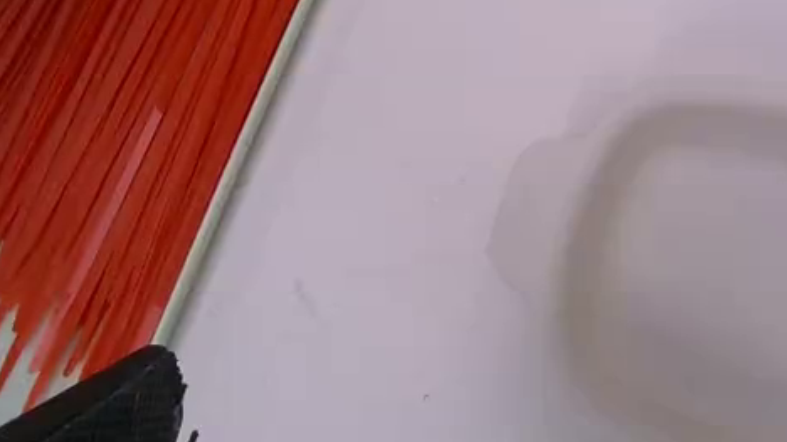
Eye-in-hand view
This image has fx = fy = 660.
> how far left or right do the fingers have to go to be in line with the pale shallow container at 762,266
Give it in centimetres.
11.1 cm to the right
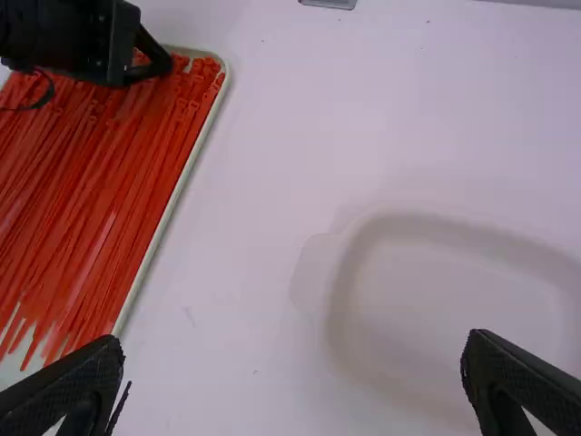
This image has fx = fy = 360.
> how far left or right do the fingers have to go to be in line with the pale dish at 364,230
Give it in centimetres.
5.4 cm to the right
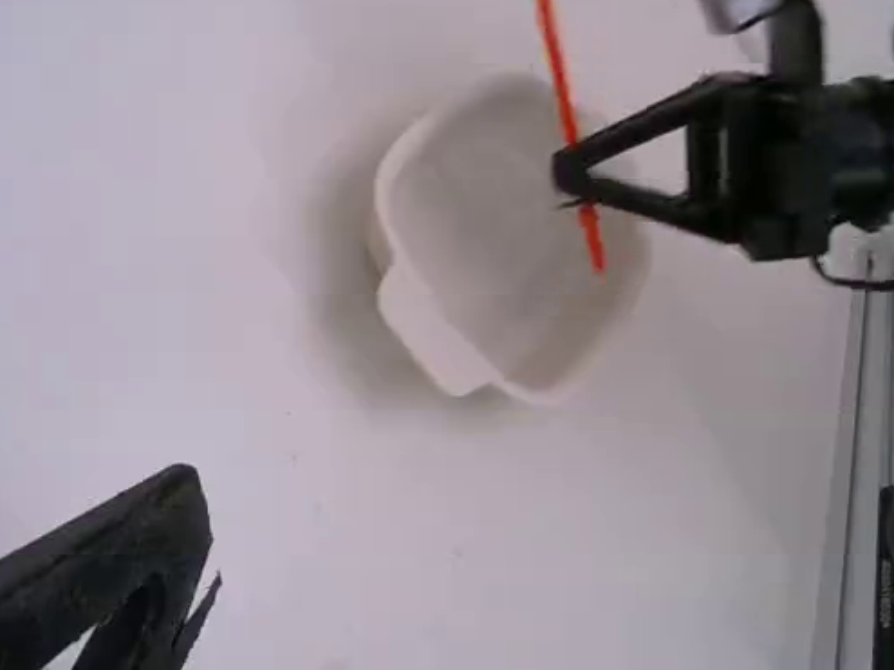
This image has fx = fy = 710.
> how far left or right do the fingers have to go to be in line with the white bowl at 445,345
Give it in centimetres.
4.2 cm to the left
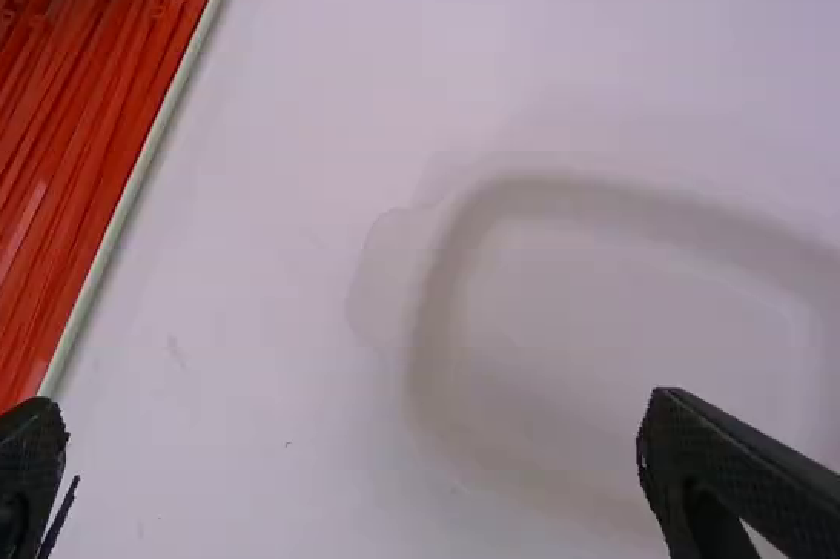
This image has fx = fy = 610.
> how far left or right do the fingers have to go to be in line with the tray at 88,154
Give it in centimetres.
14.7 cm to the left
